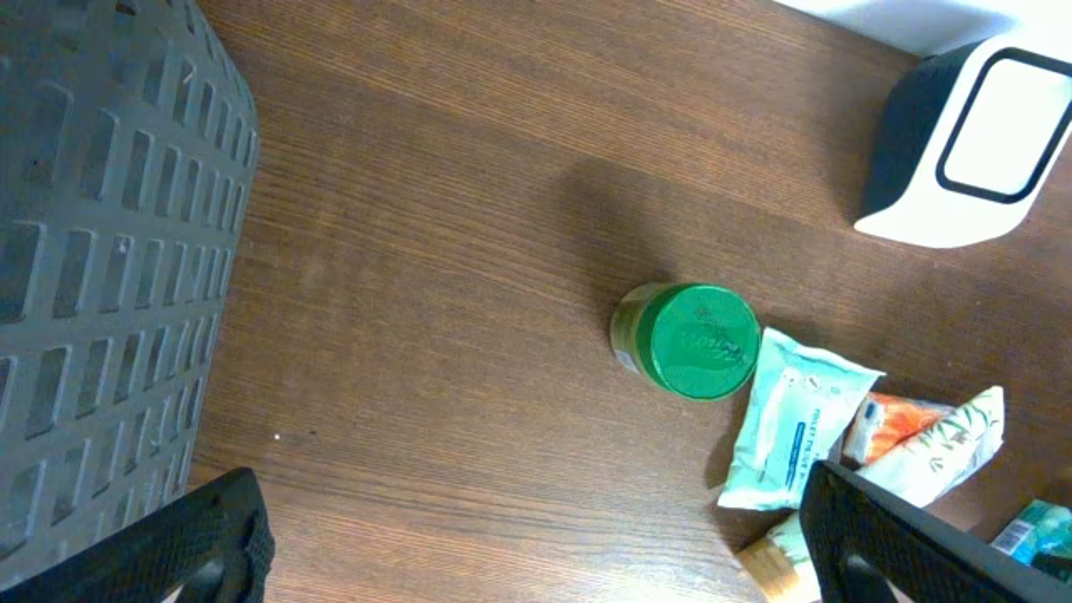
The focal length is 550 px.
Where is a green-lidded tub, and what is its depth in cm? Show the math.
Pixel: (682, 325)
Endpoints: (668, 389), (702, 285)
Size in the image = √((702 - 668)² + (389 - 285)²) = 109 px
True size ≈ 6.0 cm
Distance from the camera = focal length × true size / size in the image = 550 × 6.0 / 109 = 30.3 cm
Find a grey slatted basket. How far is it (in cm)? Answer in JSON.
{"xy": [128, 114], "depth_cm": 17.8}
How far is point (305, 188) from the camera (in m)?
0.35
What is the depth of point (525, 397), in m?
0.38
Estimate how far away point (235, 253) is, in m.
0.34
